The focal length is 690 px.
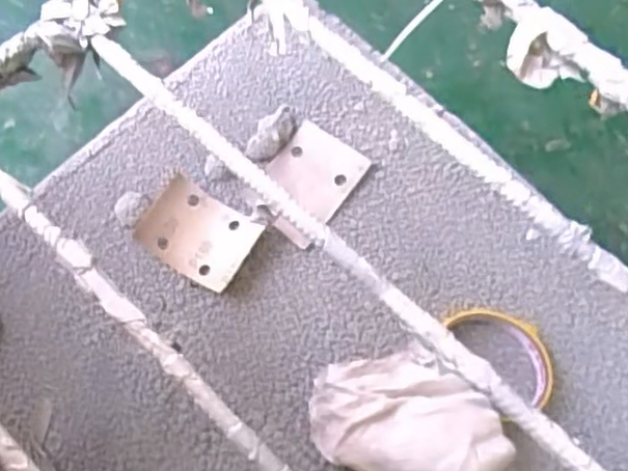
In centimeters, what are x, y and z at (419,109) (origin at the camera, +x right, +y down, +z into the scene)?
(6.5, -8.1, 45.9)

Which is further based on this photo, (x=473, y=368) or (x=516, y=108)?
(x=516, y=108)

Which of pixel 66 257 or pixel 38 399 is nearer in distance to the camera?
pixel 66 257

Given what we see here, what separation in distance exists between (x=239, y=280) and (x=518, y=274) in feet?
0.752

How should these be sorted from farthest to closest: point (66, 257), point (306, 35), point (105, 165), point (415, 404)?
point (105, 165) → point (415, 404) → point (306, 35) → point (66, 257)

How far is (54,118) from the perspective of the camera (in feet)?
3.943

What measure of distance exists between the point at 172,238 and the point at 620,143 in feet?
3.232

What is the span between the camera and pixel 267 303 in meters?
0.564

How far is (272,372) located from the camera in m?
0.546

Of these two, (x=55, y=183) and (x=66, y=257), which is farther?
(x=55, y=183)

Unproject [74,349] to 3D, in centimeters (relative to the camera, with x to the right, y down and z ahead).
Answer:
(-19.1, 9.1, 52.9)

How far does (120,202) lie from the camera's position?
571 millimetres

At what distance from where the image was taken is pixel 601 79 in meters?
0.488

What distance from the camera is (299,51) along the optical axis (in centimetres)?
63.2

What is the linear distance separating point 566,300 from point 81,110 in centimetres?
93.5

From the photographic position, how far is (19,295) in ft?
1.765

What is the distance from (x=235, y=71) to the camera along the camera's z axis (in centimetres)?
63.0

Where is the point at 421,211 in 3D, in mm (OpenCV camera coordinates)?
(88, -21, 609)

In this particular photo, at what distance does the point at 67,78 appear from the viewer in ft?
1.528

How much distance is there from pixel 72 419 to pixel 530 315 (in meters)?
0.374

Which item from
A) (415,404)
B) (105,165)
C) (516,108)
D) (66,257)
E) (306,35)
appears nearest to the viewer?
(66,257)

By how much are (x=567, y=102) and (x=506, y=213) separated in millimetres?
768

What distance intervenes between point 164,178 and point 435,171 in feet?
0.764
